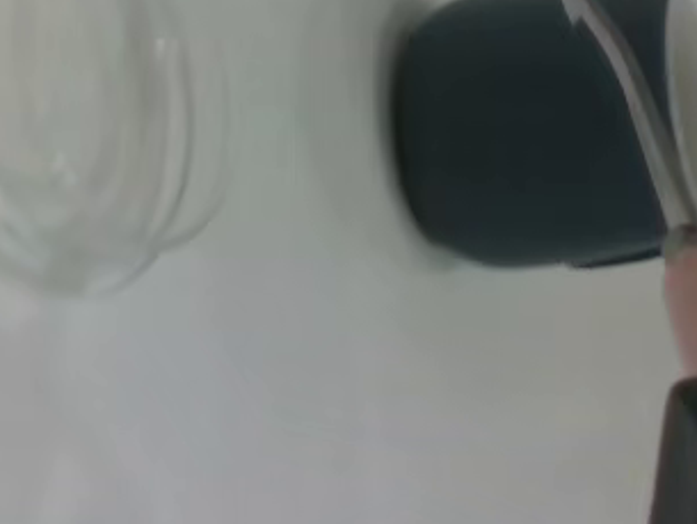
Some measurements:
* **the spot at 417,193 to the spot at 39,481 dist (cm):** 19.8
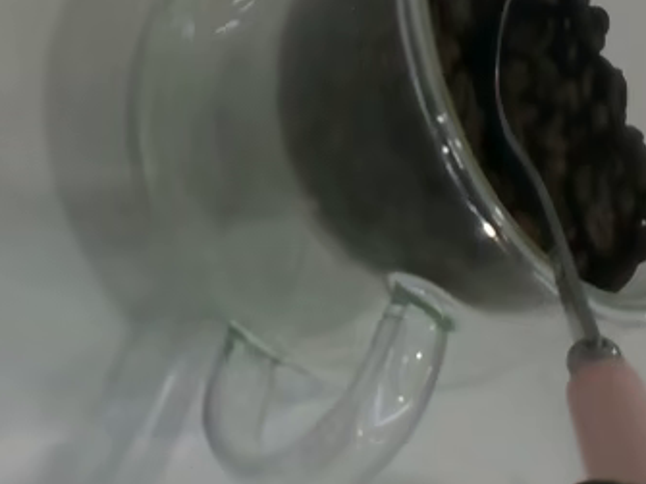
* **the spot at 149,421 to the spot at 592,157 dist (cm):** 9.3
